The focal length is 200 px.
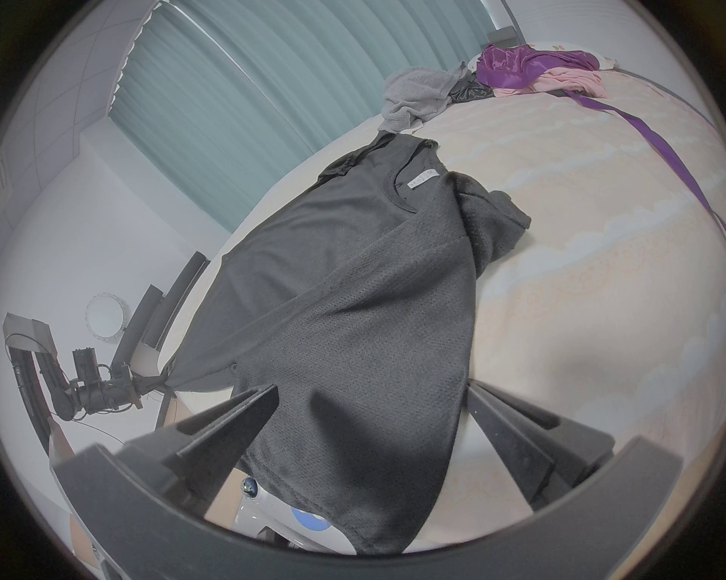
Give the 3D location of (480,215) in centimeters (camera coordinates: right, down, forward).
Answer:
(5.9, -3.8, 8.5)

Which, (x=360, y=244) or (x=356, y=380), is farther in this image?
(x=360, y=244)

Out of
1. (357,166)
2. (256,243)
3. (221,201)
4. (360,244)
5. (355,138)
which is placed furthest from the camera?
(221,201)

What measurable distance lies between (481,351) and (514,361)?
14 mm

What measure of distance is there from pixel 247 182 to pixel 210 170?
470 millimetres

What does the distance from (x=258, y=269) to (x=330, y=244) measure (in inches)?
6.19

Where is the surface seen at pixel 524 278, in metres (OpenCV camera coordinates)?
(0.077, -0.006, 0.077)

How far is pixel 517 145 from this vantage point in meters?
0.13

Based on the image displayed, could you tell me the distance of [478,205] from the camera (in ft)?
0.28

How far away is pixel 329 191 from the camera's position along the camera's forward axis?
0.986ft

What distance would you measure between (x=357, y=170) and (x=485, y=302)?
297 mm

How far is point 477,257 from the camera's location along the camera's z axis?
3.61 inches

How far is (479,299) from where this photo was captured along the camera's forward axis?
8.6 centimetres

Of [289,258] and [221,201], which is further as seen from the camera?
[221,201]

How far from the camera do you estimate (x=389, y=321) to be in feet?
0.33

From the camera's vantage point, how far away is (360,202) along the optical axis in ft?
0.67

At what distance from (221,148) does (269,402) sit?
230.1 cm

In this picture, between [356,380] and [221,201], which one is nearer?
[356,380]

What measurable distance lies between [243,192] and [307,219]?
84.89 inches

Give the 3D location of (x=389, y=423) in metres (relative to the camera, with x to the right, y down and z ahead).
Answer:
(0.011, 0.056, 0.073)

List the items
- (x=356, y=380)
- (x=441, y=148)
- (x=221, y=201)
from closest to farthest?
(x=356, y=380) → (x=441, y=148) → (x=221, y=201)

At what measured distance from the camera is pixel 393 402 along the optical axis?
0.252ft

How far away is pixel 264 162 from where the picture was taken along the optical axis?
150.5 centimetres
